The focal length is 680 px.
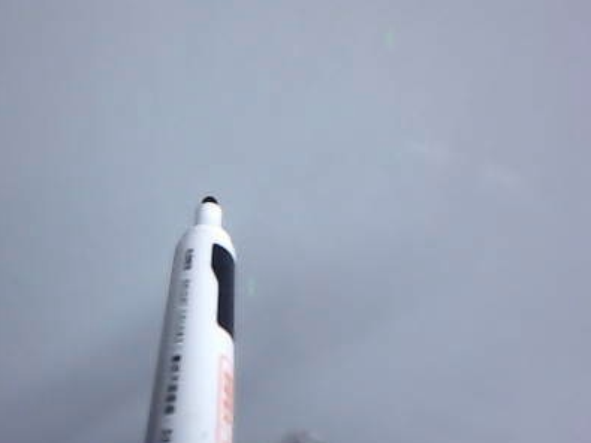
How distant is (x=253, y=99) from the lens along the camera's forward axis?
284 mm

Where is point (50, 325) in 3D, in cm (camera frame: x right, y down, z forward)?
(-12.7, 5.4, 34.3)

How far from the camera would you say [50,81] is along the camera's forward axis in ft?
1.044

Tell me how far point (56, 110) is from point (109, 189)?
0.048 m

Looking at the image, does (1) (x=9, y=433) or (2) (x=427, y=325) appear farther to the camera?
(1) (x=9, y=433)

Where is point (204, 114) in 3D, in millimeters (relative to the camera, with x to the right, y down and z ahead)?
(-39, -46, 291)

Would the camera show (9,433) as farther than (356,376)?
Yes

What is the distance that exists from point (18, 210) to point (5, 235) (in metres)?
0.016

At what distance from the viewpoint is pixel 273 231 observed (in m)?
0.285

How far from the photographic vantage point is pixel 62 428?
352 mm

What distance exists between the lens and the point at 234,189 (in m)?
0.291

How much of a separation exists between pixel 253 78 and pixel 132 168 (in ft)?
0.235

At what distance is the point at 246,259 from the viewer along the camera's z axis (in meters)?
0.289

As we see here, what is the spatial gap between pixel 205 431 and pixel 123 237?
8.60 inches

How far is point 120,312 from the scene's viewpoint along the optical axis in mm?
324

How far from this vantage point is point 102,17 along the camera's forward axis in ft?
1.002

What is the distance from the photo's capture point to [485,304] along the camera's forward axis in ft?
0.846

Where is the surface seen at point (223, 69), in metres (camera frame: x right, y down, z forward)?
(-0.030, -0.064, 0.286)

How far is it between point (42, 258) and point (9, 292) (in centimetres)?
3.1

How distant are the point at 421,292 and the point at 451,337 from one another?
0.020 meters
